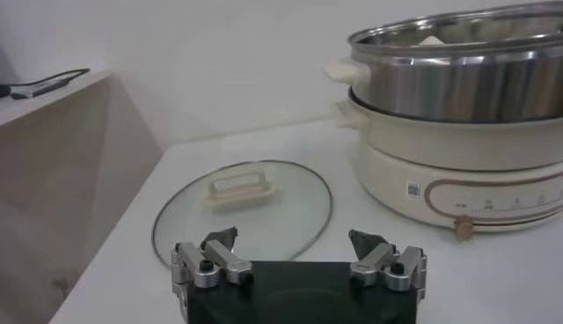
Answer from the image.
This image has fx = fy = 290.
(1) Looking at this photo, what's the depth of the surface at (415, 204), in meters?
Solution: 0.359 meters from the camera.
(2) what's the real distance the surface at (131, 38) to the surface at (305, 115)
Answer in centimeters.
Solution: That's roughly 42.3 centimeters.
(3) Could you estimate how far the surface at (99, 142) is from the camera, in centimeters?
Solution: Roughly 72.6 centimeters from the viewpoint.
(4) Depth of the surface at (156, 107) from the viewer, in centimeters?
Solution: It's roughly 69.3 centimeters from the lens.
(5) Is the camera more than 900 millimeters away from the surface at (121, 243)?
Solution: No
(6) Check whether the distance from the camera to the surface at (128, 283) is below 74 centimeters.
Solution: Yes
